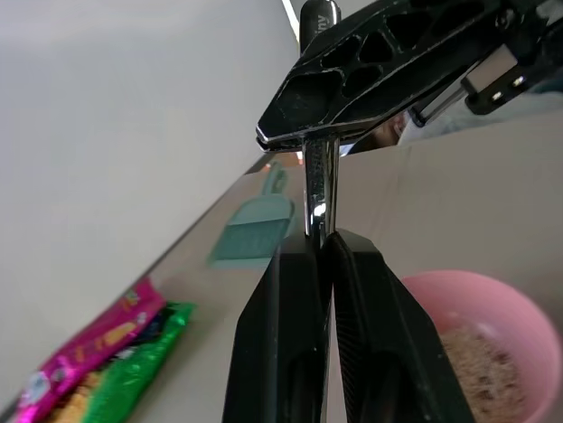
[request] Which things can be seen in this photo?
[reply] Black gripper, shiny metal shaft, pink bowl, flaky bits, teal scoop, colourful packets
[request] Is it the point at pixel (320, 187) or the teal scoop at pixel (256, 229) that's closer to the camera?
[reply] The point at pixel (320, 187)
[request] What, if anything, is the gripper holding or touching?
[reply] Its black fingers meet around a shiny metal shaft, though it isn't clear what the shaft belongs to.
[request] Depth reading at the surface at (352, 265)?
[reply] 2.9 in
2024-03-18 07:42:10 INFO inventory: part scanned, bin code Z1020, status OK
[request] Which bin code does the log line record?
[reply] Z1020
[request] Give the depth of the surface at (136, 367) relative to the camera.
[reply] 15.1 in
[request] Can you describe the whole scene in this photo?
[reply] A black gripper with a shiny metal shaft between its fingers is seen over a pale surface beside a plain light wall. A pink bowl of flaky, oat-like bits sits on the right, while a teal dustpan-like scoop and bright purple and green packets lie to the left. The background at the top right is blurry.
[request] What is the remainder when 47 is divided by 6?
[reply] 5
